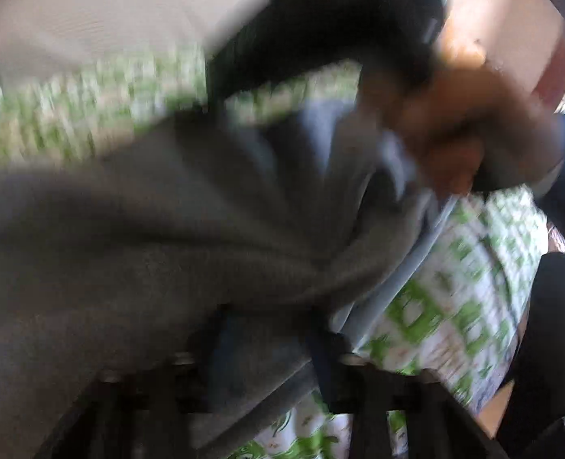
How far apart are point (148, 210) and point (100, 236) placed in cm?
3.1

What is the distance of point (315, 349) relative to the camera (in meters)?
0.087

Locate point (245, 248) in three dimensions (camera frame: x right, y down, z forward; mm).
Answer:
(-16, 8, 109)

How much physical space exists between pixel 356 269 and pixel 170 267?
85 millimetres

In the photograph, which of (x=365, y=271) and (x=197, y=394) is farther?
(x=365, y=271)

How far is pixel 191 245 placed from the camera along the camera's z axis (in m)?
0.106

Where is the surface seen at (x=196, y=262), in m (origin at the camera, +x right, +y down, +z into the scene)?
(-0.037, 0.014, 0.104)

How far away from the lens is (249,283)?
4.17 inches

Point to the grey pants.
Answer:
(159, 240)

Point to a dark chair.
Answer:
(547,338)

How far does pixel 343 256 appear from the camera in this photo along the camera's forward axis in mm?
116

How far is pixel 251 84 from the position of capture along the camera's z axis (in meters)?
0.093

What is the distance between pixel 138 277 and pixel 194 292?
27 millimetres

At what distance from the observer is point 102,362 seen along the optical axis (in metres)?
0.075

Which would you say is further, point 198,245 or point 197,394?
point 198,245

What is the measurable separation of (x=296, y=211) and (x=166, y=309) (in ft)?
0.248

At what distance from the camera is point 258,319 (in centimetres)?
10.5

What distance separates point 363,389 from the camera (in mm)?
60
